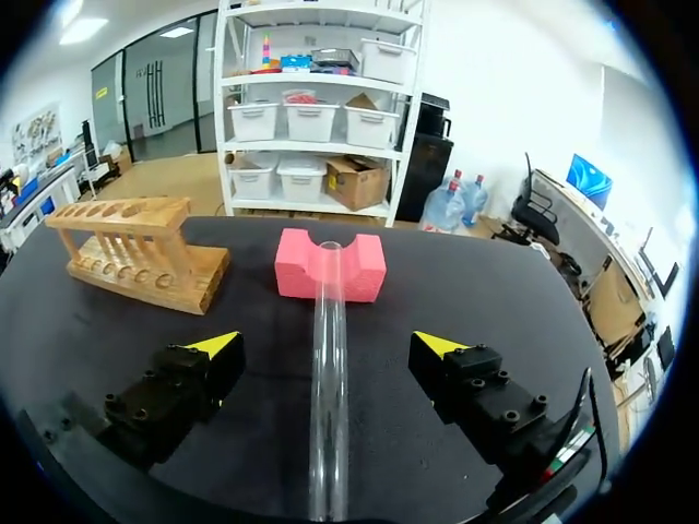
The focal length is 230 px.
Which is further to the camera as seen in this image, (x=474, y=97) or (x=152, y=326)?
(x=474, y=97)

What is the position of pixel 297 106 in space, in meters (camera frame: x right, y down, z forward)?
(-0.196, -0.787, 1.037)

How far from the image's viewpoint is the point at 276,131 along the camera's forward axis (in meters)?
1.254

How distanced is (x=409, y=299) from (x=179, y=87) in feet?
12.494

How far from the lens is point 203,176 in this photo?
7.069 feet

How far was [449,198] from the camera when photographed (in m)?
1.300

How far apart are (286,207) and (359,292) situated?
1377 millimetres

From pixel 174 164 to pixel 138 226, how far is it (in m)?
3.414

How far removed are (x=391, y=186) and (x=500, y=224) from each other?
1439 millimetres

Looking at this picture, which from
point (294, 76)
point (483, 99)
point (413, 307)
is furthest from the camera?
point (483, 99)

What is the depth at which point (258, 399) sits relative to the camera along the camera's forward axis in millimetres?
118

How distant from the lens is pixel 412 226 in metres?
1.694

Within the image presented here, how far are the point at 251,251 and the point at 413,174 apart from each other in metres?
1.532

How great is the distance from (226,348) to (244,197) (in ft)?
5.063

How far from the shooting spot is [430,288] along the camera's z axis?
20.7cm

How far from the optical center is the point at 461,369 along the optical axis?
0.062 meters

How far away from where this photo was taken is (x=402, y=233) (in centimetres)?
27.4

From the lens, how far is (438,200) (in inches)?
53.24

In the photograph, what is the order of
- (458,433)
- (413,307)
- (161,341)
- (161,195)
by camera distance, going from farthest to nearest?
1. (161,195)
2. (413,307)
3. (161,341)
4. (458,433)

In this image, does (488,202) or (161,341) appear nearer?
(161,341)

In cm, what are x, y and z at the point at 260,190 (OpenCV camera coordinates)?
(-48.1, -41.6, 141.3)

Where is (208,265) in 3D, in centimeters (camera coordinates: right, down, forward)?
(-10.9, 1.0, 17.8)

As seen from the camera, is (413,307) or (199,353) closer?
(199,353)
